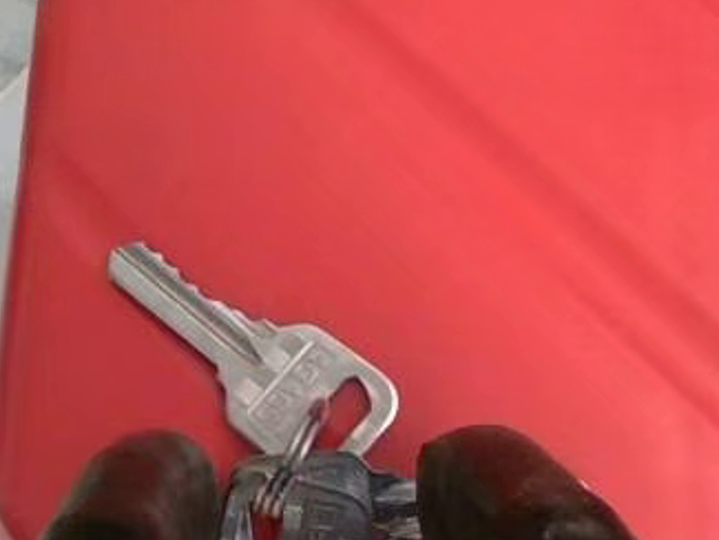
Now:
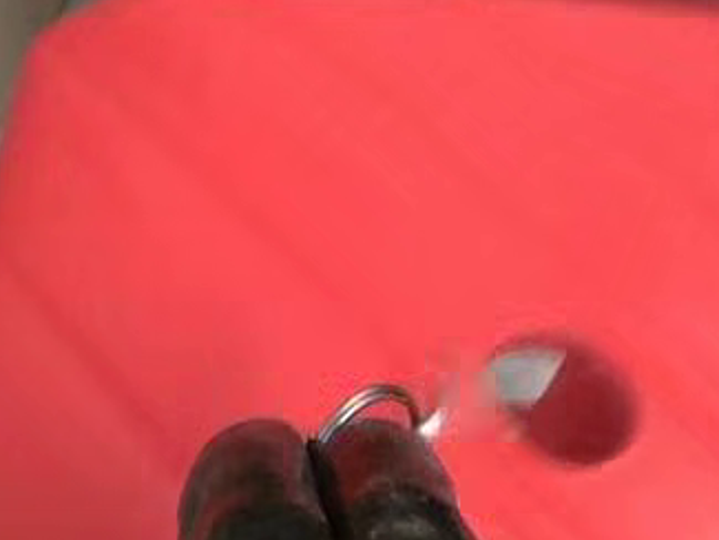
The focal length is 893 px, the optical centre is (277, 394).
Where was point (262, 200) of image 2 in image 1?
out of view
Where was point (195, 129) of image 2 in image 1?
out of view
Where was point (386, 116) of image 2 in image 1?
out of view
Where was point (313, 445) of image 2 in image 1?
on the gripper
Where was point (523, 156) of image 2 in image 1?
out of view
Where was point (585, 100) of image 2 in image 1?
out of view
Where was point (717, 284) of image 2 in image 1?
out of view
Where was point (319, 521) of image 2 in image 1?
on the gripper
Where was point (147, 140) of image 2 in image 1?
out of view
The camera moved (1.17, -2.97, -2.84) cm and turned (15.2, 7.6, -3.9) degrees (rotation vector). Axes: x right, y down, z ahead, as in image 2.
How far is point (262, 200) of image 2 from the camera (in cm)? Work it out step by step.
Same point in image 1: out of view, so can't triangulate
Depth by eye ≈ 19.8 cm
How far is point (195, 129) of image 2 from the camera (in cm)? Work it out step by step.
Same point in image 1: out of view, so can't triangulate
Depth by eye ≈ 20.8 cm
